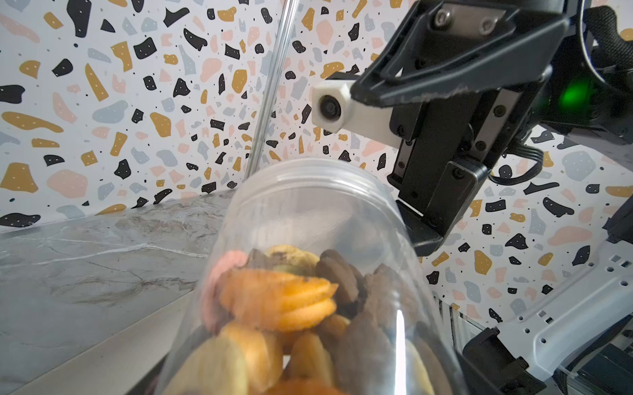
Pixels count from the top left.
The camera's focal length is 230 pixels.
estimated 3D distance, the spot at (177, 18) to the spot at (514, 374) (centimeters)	82.4
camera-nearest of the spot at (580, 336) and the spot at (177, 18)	spot at (580, 336)
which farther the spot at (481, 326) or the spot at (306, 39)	spot at (306, 39)
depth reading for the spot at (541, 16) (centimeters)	9.2
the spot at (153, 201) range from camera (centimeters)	59.9
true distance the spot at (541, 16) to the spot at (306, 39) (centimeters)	75.4
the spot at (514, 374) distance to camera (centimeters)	31.3
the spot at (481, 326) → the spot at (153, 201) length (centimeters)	93.4
